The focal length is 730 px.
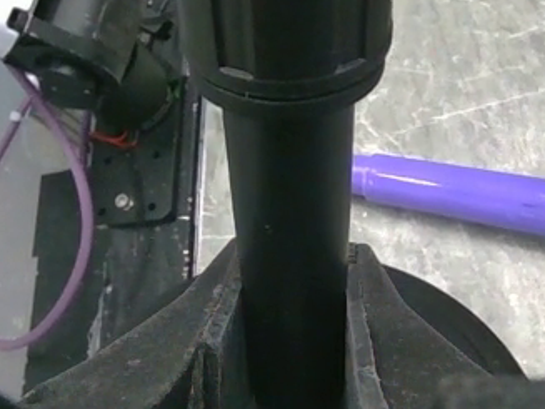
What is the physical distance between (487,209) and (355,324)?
0.351 metres

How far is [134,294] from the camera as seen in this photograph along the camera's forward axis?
20.29 inches

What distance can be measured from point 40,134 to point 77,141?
1.54 inches

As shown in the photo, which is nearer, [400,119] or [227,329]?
[227,329]

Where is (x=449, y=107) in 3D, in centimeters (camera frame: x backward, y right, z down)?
(-48.5, 12.1, -6.6)

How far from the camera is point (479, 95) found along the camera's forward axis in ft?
1.574

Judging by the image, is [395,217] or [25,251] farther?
[25,251]

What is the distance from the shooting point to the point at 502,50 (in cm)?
48.4

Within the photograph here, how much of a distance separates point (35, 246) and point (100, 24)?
0.194 meters

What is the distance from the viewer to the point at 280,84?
84 millimetres

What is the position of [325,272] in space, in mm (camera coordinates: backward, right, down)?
(-107, 8, 10)

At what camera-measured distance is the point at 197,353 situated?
0.089 m

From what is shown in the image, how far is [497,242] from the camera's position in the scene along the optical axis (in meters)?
0.445

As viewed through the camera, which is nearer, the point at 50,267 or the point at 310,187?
the point at 310,187

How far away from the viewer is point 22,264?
1.814 ft

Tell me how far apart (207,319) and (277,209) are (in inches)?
0.70

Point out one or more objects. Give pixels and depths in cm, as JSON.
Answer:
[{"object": "stand", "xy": [285, 19], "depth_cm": 7.8}]

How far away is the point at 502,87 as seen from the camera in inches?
18.73
